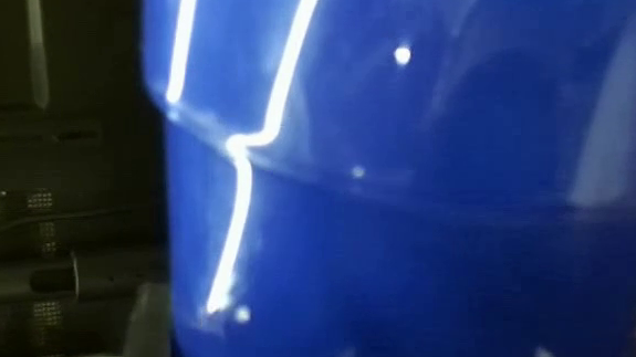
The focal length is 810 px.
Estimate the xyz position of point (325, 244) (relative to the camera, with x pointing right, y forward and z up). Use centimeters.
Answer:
(0.1, 9.8, -0.8)

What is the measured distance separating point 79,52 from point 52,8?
2.40 inches

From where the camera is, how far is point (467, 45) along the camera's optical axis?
82mm

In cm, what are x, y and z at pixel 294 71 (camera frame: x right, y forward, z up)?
(-0.3, 8.8, 1.1)

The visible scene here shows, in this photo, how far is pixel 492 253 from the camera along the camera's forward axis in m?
0.095

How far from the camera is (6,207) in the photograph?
0.951 m

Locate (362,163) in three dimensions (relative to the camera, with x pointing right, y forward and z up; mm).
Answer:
(5, 90, 2)

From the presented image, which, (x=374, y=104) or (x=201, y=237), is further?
(x=201, y=237)

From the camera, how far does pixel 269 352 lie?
11.0cm

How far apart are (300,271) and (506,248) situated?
0.024 m

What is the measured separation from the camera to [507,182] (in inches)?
3.52

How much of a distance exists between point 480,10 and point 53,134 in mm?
963

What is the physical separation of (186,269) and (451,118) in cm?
4.9

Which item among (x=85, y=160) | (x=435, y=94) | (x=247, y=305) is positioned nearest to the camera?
(x=435, y=94)

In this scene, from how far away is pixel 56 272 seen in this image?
935mm

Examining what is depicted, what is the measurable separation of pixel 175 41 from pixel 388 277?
0.038 metres

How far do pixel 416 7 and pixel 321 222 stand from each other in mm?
28

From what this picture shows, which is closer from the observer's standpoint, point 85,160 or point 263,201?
point 263,201

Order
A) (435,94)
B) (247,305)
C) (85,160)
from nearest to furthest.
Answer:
(435,94)
(247,305)
(85,160)

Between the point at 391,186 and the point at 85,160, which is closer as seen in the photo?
the point at 391,186

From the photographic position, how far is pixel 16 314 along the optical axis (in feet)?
3.040

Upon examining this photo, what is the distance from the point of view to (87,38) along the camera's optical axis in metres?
0.999

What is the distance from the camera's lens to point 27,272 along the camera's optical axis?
0.919 meters
